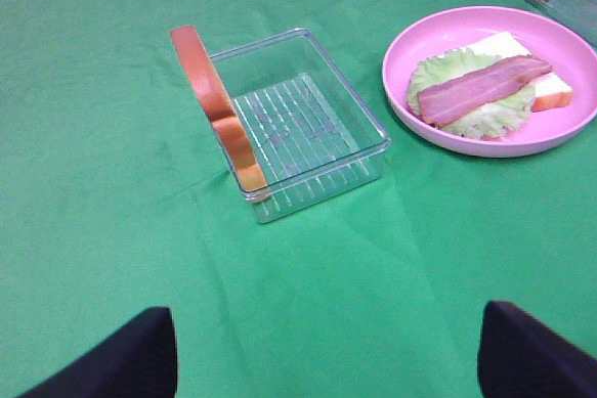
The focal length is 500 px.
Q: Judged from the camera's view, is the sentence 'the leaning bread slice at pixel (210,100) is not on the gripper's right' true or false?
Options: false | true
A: true
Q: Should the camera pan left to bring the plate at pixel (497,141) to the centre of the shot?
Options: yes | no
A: no
